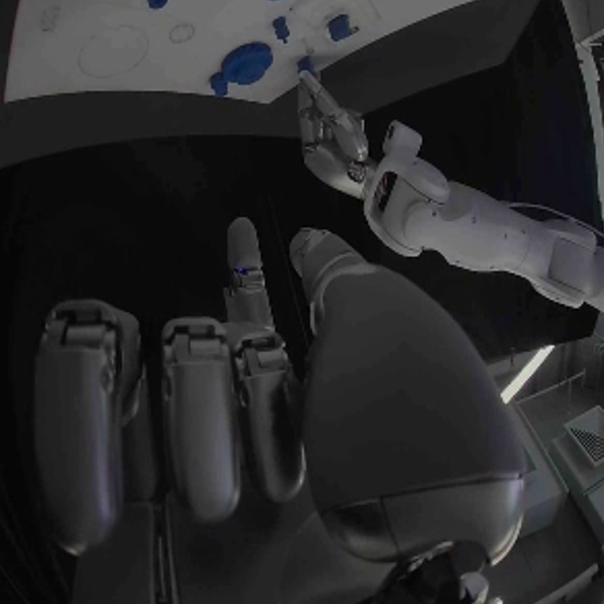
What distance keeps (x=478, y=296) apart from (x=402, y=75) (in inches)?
37.39

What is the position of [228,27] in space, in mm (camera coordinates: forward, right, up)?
(214, -72, 213)

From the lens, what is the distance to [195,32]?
200mm

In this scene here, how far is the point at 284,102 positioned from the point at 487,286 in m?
1.12

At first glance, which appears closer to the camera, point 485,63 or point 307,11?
point 307,11

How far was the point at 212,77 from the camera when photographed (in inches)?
11.20

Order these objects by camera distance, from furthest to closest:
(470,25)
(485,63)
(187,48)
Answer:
(485,63), (470,25), (187,48)

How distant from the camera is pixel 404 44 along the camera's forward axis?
0.35m

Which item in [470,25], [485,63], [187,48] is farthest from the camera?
[485,63]

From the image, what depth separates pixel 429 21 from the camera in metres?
0.29

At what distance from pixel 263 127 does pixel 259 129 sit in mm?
11

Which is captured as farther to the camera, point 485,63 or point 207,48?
point 485,63

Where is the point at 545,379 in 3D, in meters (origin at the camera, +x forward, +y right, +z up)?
(2.225, 2.556, -0.672)

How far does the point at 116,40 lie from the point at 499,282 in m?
1.43

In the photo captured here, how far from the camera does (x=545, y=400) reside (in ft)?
7.25

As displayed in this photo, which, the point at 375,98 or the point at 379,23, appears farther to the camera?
the point at 375,98

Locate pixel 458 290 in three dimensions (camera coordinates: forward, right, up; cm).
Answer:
(113.1, 70.0, 3.9)

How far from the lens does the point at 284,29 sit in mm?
233

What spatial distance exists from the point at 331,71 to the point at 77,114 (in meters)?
0.37

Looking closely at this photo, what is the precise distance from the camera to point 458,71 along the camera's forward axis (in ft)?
1.71

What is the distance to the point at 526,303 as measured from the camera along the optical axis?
3.663ft

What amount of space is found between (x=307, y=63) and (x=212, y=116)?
175 mm

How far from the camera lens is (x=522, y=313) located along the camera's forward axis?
1.14 m
